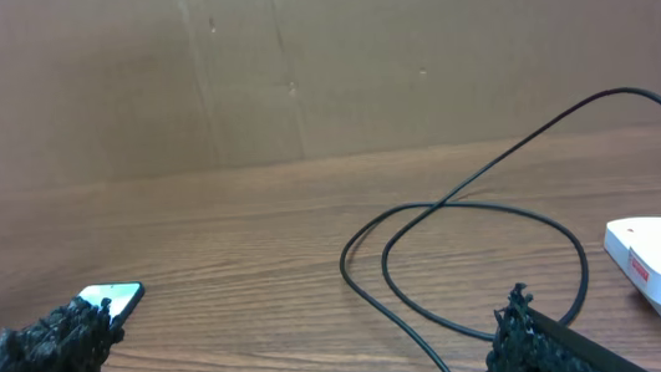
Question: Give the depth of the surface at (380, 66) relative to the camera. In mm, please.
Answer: Around 587 millimetres.

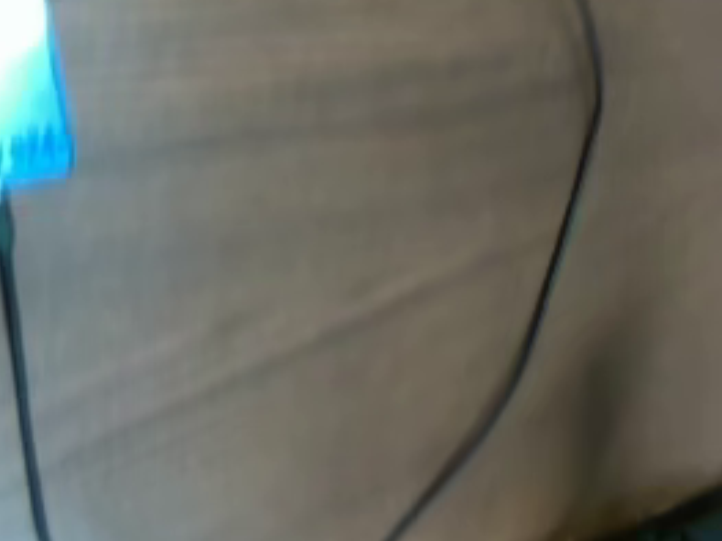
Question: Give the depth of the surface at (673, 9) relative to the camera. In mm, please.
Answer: Around 583 millimetres.

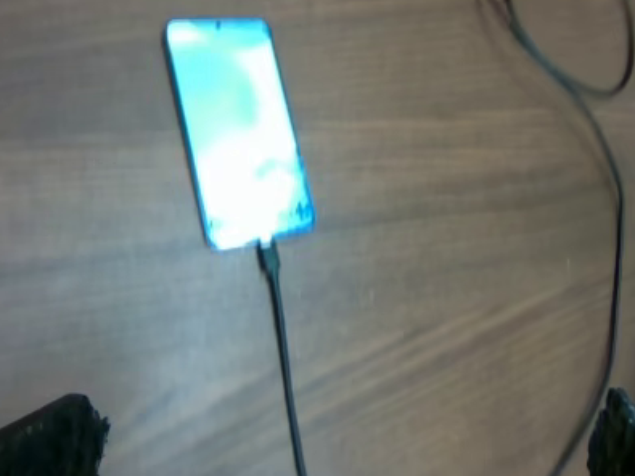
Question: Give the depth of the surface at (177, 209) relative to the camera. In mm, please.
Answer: Around 349 millimetres.

